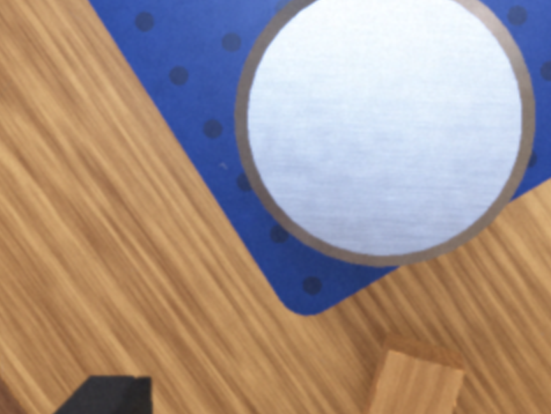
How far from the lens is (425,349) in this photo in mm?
328

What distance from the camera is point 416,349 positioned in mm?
325

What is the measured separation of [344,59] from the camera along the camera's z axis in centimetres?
20.6

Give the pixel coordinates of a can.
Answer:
(384, 117)

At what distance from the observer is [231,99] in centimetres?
32.2

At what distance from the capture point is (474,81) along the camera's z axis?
0.203 meters

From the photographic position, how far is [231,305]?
0.342 metres

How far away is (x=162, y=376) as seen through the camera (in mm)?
351

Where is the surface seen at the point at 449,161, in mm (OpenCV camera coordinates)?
(42, -11, 208)

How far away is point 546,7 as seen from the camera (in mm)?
302
